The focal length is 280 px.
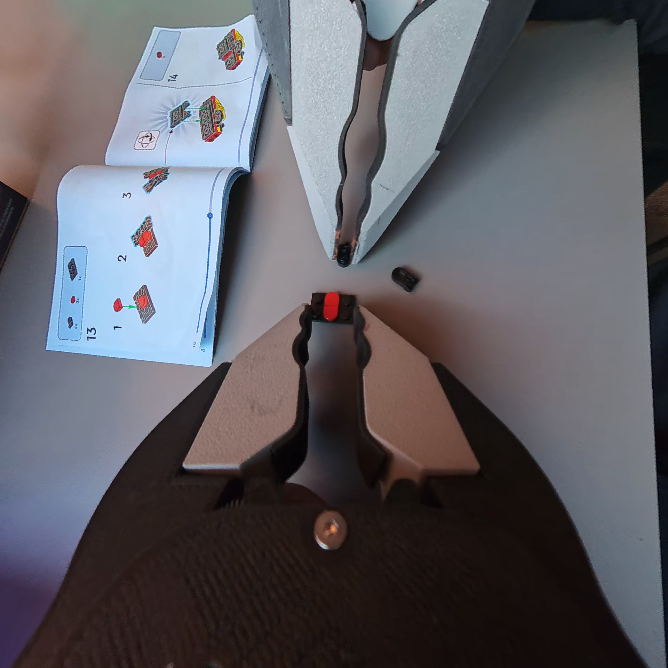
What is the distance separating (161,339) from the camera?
15.6 centimetres

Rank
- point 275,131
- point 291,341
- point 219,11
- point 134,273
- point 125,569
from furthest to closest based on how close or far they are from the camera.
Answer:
point 219,11 > point 275,131 > point 134,273 > point 291,341 > point 125,569

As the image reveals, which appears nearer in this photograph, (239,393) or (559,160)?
(239,393)

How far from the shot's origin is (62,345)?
16.5 cm

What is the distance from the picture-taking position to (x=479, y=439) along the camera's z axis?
0.070 metres

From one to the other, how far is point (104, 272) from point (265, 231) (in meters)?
0.094

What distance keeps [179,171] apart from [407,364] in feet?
0.558

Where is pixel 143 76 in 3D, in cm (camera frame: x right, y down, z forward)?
(-14.2, -19.3, 21.0)

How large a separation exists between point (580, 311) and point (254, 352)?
0.165m

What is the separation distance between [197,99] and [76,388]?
208 millimetres

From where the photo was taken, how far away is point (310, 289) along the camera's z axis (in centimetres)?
16.2

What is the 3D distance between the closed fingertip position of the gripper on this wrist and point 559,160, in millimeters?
163

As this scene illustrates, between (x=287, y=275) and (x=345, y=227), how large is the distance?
0.151ft

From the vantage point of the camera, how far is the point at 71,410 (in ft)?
0.513

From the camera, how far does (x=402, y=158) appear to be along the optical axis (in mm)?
117

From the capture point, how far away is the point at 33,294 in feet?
0.578

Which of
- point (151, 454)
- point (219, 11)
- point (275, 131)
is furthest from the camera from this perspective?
point (219, 11)

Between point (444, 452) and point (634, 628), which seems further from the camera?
point (634, 628)

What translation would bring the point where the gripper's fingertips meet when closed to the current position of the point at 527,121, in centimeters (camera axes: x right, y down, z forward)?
(12.2, -11.8, 2.4)

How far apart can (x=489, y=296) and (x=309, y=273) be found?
0.101 m

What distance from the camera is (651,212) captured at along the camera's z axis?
2.980ft

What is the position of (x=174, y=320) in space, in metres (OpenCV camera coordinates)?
(-0.088, -0.007, 0.156)

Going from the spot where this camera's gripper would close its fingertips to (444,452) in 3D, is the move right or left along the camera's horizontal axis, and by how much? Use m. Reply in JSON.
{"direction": "right", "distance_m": 0.027}

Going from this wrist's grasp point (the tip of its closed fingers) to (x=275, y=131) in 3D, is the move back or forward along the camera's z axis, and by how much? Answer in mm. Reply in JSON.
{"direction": "forward", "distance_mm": 39}

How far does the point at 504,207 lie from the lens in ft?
0.537

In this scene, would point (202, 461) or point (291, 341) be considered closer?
point (202, 461)

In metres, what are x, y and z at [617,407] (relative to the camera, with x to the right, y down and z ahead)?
(0.136, 0.035, 0.134)
